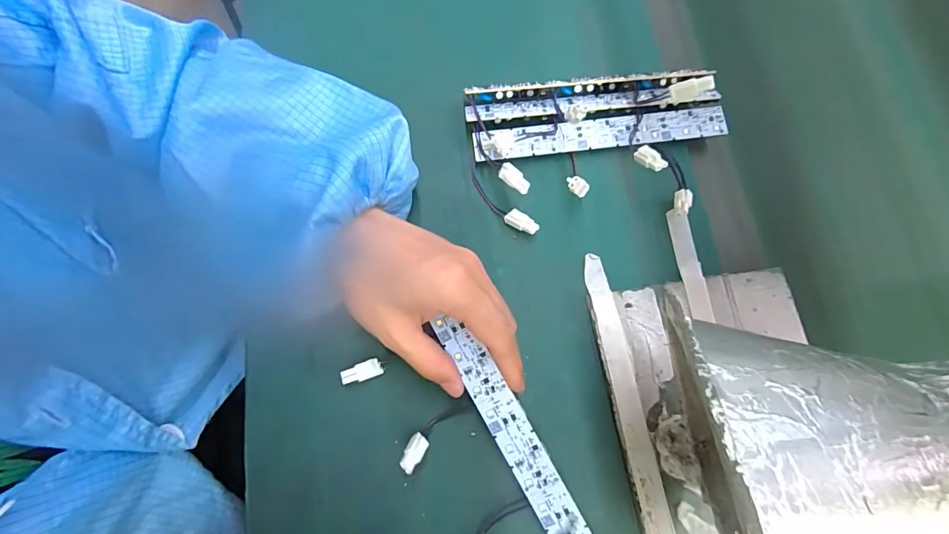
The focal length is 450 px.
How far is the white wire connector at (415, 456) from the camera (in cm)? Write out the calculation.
Edge pixels: (423, 434), (404, 472)
Actual size ≈ 2.6 cm
Apparent size = √((423 - 404)² + (472 - 434)²) = 42 px
Depth = focal length × actual size / apparent size = 450 × 2.6 / 42 = 27.9 cm
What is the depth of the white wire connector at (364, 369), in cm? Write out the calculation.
Edge pixels: (340, 380), (382, 364)
Actual size ≈ 3.0 cm
Apparent size = √((382 - 340)² + (380 - 364)²) = 45 px
Depth = focal length × actual size / apparent size = 450 × 3.0 / 45 = 30.0 cm
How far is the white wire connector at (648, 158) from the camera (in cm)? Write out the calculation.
Edge pixels: (638, 147), (666, 168)
Actual size ≈ 2.3 cm
Apparent size = √((666 - 638)² + (168 - 147)²) = 35 px
Depth = focal length × actual size / apparent size = 450 × 2.3 / 35 = 29.6 cm
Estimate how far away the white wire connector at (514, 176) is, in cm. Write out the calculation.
Edge pixels: (500, 167), (528, 190)
Actual size ≈ 2.4 cm
Apparent size = √((528 - 500)² + (190 - 167)²) = 36 px
Depth = focal length × actual size / apparent size = 450 × 2.4 / 36 = 30.0 cm
